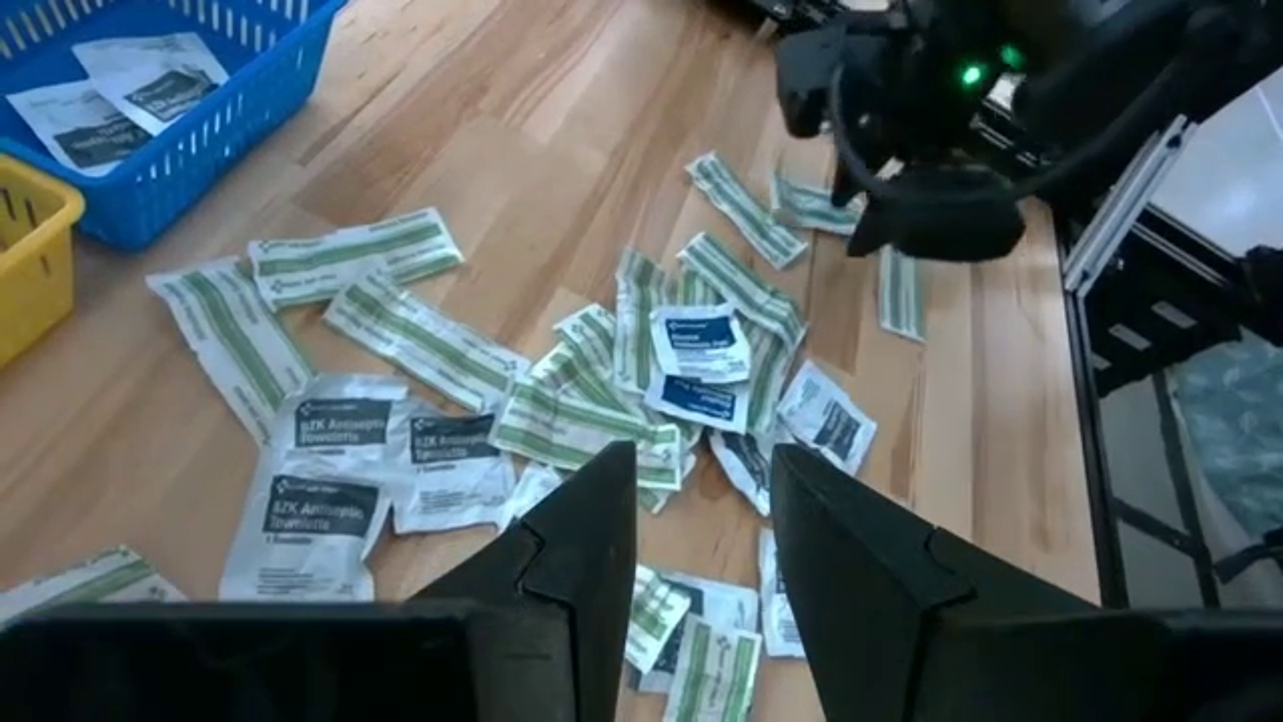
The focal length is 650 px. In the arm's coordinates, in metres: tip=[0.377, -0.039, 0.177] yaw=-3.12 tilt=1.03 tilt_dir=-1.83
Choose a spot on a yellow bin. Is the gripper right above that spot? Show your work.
Yellow bin: pixel (43, 203)
Spot straight below the gripper: (481, 668)
Error right in the picture ~ -0.171 m
Error up in the picture ~ 0.116 m
Picture right, in the arm's axes = (cos(yaw), sin(yaw)) = (cos(-3.12), sin(-3.12)) = (-1.000, -0.022)
Picture up, in the arm's axes = (-sin(yaw), cos(yaw)) = (0.022, -1.000)
Move = error right * picture right + error up * picture up = -0.171 * (-1.000, -0.022) + 0.116 * (0.022, -1.000) = (0.174, -0.112) m
New position = tip + move = (0.377, -0.039) + (0.174, -0.112) = (0.551, -0.151) m
Length of the move = sqrt(0.174**2 + (-0.112)**2) = 0.207 m
Lined up (within 0.02 m)? 0.207 >= 0.02, so no
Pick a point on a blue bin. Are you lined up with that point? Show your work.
Blue bin: pixel (145, 209)
Spot straight below the gripper: (481, 668)
Error right in the picture ~ -0.154 m
Error up in the picture ~ 0.139 m
Picture right, in the arm's axes = (cos(yaw), sin(yaw)) = (cos(-3.12), sin(-3.12)) = (-1.000, -0.022)
Picture up, in the arm's axes = (-sin(yaw), cos(yaw)) = (0.022, -1.000)
Move = error right * picture right + error up * picture up = -0.154 * (-1.000, -0.022) + 0.139 * (0.022, -1.000) = (0.157, -0.136) m
New position = tip + move = (0.377, -0.039) + (0.157, -0.136) = (0.534, -0.175) m
Length of the move = sqrt(0.157**2 + (-0.136)**2) = 0.208 m
Lined up (within 0.02 m)? 0.208 >= 0.02, so no
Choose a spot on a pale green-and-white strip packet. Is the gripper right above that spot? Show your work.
Pale green-and-white strip packet: pixel (251, 359)
Spot straight below the gripper: (481, 668)
Error right in the picture ~ -0.108 m
Error up in the picture ~ 0.102 m
Picture right, in the arm's axes = (cos(yaw), sin(yaw)) = (cos(-3.12), sin(-3.12)) = (-1.000, -0.022)
Picture up, in the arm's axes = (-sin(yaw), cos(yaw)) = (0.022, -1.000)
Move = error right * picture right + error up * picture up = -0.108 * (-1.000, -0.022) + 0.102 * (0.022, -1.000) = (0.110, -0.100) m
New position = tip + move = (0.377, -0.039) + (0.110, -0.100) = (0.487, -0.139) m
Length of the move = sqrt(0.110**2 + (-0.100)**2) = 0.149 m
Lined up (within 0.02 m)? 0.149 >= 0.02, so no
